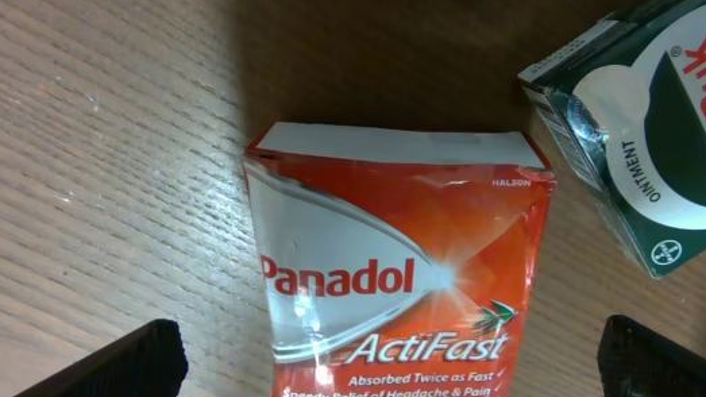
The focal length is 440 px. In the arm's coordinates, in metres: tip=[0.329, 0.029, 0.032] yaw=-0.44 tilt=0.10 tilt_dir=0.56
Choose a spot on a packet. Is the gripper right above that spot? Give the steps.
Packet: pixel (400, 214)
Spot straight below the gripper: (376, 305)
Gap right in the image ≈ 0.006 m
Gap up in the image ≈ 0.023 m
Image right, in the arm's axes = (cos(yaw), sin(yaw)) = (cos(-0.44), sin(-0.44)) = (0.905, -0.426)
Image up, in the arm's axes = (-sin(yaw), cos(yaw)) = (0.426, 0.905)
Move = gap right · image right + gap up · image up = 0.006 · (0.905, -0.426) + 0.023 · (0.426, 0.905) = (0.015, 0.018) m
New position = tip + move = (0.329, 0.029) + (0.015, 0.018) = (0.344, 0.047) m
Length of the move = √(0.015² + 0.018²) = 0.023 m
Lined up (within 0.02 m)? 0.023 ≥ 0.02, so no
